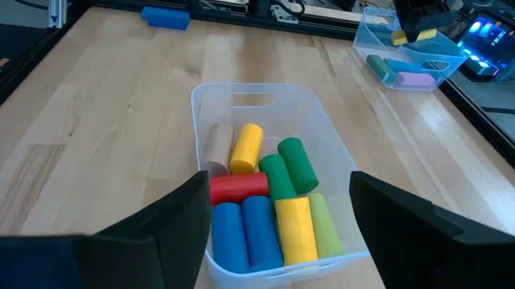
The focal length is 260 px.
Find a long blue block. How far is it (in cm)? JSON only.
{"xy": [265, 254], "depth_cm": 21.6}
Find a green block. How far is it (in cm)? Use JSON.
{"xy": [330, 249], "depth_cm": 22.9}
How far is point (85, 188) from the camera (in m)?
0.259
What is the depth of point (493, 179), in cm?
37.3
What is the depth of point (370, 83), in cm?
50.1
